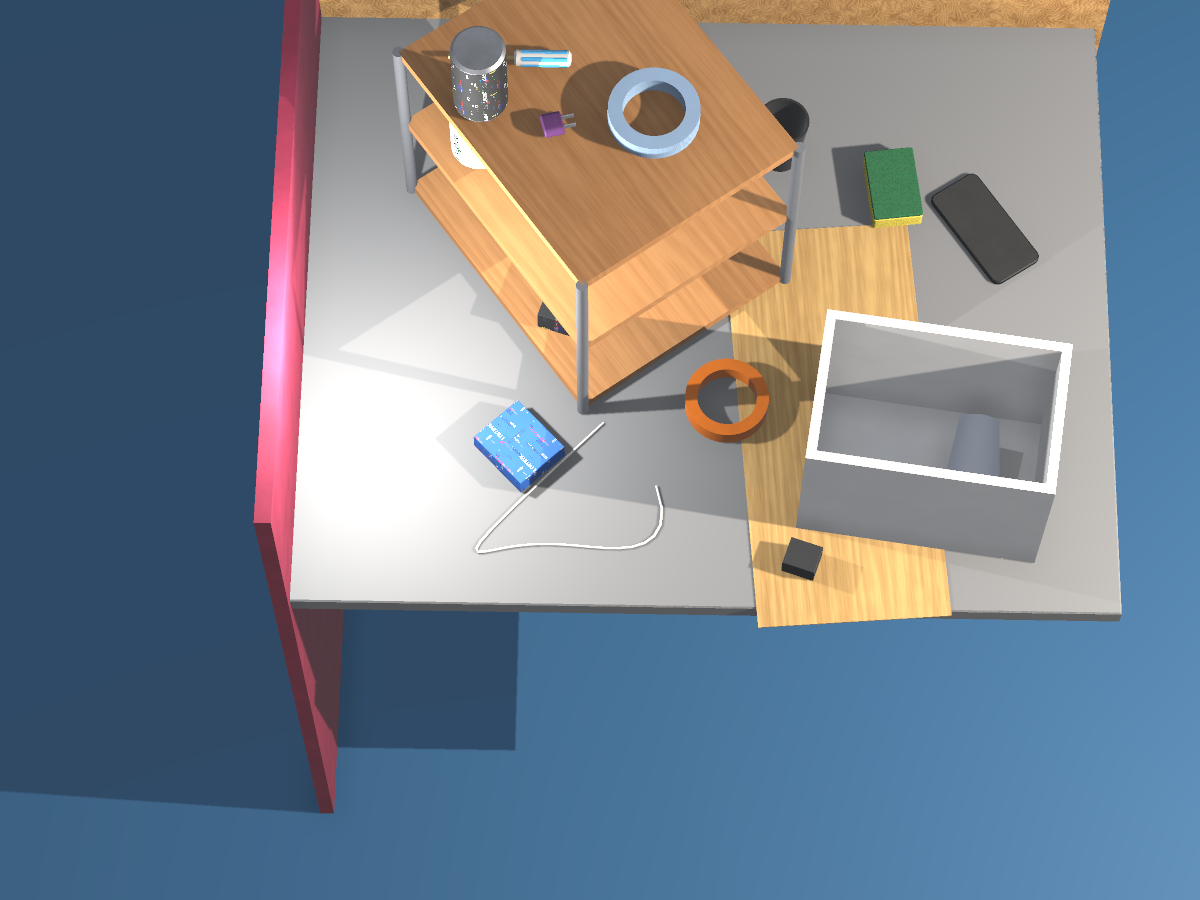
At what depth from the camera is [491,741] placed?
522.7cm

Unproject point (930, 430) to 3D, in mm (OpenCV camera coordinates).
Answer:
(418, -25, 4515)

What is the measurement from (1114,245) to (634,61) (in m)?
1.453

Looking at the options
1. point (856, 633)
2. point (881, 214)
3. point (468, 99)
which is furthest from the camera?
point (856, 633)

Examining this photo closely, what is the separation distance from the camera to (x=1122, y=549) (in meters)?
5.350

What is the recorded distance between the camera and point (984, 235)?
4.622 m

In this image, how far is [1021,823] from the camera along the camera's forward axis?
5178 millimetres

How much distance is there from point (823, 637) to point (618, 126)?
1.266m

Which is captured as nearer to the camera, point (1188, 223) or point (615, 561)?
point (615, 561)

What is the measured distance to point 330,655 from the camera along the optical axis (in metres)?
5.073

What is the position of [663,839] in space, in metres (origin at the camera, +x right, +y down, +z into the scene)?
(0.092, 0.564, 5.168)

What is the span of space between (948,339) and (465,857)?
1255mm

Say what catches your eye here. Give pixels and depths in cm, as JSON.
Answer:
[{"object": "plug", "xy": [554, 123], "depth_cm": 427.1}, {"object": "can", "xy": [479, 73], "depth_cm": 418.1}]

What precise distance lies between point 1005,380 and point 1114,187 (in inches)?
49.52

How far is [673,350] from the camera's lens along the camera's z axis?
4.561m

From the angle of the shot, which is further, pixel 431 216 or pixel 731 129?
pixel 431 216

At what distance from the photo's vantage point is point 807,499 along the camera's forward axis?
4.376m

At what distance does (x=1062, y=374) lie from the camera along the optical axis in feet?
14.131
